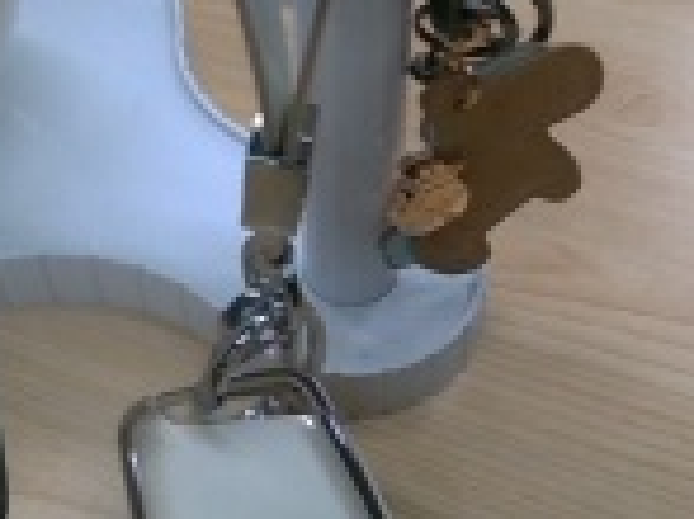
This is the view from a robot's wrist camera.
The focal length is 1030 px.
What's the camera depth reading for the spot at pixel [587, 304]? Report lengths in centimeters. 22.8 cm.
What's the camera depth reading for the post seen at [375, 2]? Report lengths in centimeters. 15.8 cm.
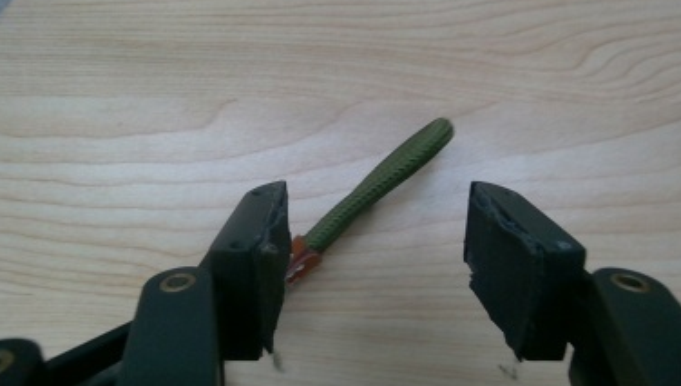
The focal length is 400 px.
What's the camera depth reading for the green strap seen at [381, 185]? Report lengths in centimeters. 13.6 cm.
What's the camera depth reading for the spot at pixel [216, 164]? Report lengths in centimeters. 16.3 cm.
